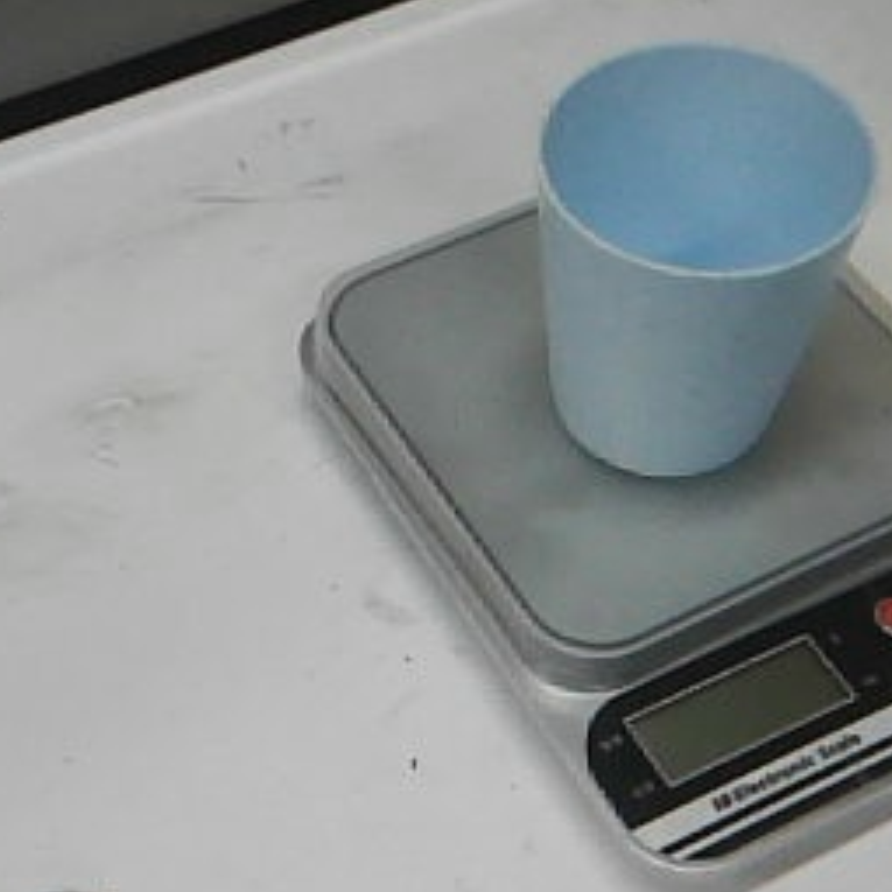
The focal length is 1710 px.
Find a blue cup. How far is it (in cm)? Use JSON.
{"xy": [704, 169], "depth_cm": 42.0}
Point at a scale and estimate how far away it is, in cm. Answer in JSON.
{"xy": [767, 648], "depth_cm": 42.4}
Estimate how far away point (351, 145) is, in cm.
56.7
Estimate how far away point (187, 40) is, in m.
0.590
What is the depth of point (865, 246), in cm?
53.8
